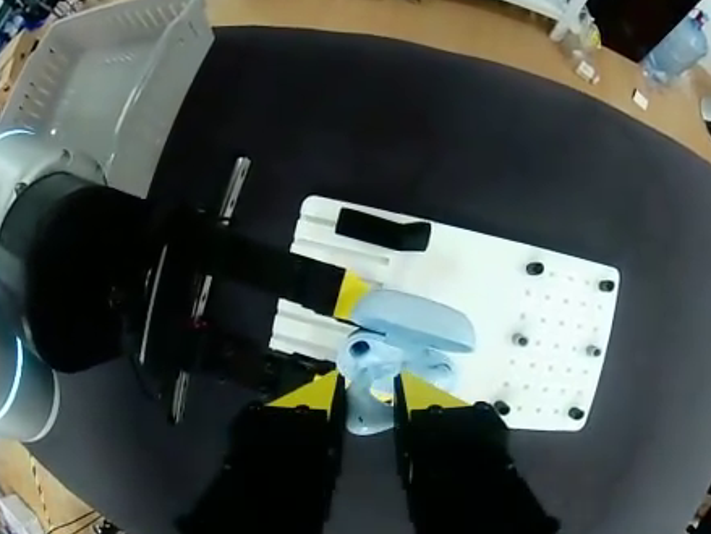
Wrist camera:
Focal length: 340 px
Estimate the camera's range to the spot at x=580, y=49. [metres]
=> ~0.939 metres
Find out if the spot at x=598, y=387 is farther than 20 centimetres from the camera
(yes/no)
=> yes
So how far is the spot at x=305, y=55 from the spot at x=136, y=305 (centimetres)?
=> ~28.7 centimetres
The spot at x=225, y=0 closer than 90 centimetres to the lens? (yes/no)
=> no
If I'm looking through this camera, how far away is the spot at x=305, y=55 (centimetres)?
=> ~29.4 centimetres
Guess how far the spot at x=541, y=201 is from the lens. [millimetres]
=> ~268 millimetres
